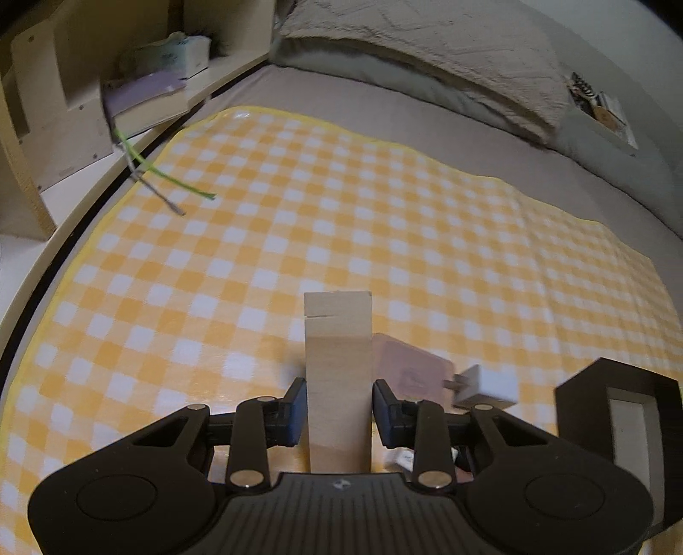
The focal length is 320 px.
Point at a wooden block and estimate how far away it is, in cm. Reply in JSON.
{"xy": [338, 362], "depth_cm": 13.3}
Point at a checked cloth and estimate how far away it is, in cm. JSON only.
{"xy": [385, 240], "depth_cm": 32.0}
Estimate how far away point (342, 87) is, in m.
0.57
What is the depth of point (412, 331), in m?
0.27
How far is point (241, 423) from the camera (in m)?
0.08
